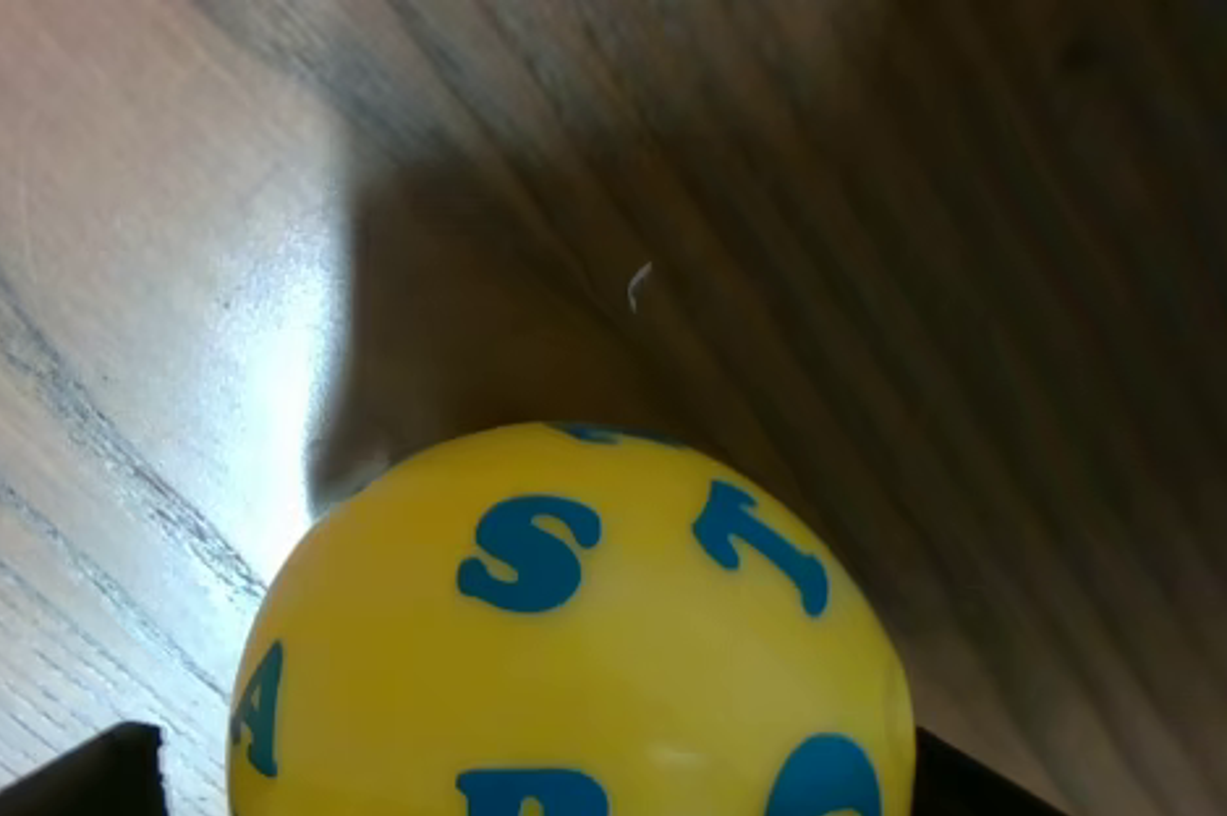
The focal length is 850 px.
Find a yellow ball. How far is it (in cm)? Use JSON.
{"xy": [576, 733], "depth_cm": 5.8}
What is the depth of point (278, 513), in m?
0.12
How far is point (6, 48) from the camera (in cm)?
9.6
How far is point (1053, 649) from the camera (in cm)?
11.5
